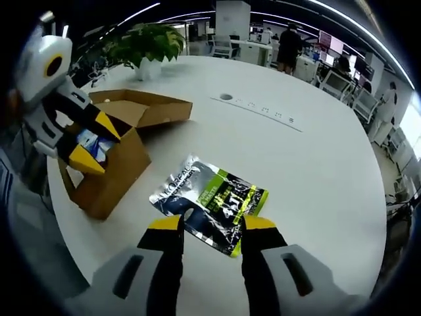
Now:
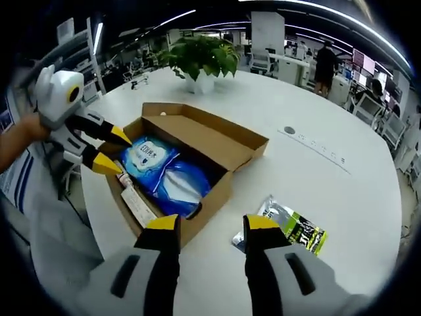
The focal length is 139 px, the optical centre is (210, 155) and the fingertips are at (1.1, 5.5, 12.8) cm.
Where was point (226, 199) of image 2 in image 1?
[148, 164]
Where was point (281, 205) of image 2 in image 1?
[204, 163]
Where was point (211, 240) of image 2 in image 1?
[132, 201]
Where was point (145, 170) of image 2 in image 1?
[87, 147]
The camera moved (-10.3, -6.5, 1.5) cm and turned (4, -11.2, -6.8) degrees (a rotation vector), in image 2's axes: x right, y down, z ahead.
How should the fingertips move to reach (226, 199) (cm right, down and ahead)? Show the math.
Match in image 1: (148, 164)
Lens distortion: too large to triangulate
Depth ~ 24.4 cm
Right of the camera ~ 2.9 cm
Down from the camera ~ 8.1 cm
From the fingertips = (right, down, depth) - fingertips = (2.9, 8.1, 24.4) - (1.1, 5.5, 12.8) = (1.8, 2.6, 11.6) cm
Between the fingers? no
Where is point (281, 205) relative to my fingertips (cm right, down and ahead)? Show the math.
Match in image 1: (204, 163)
Lens distortion: too large to triangulate
Depth ~ 23.3 cm
Right of the camera ~ 13.7 cm
Down from the camera ~ 9.8 cm
From the fingertips = (right, down, depth) - fingertips = (13.7, 9.8, 23.3) - (1.1, 5.5, 12.8) = (12.6, 4.3, 10.5) cm
Between the fingers? no
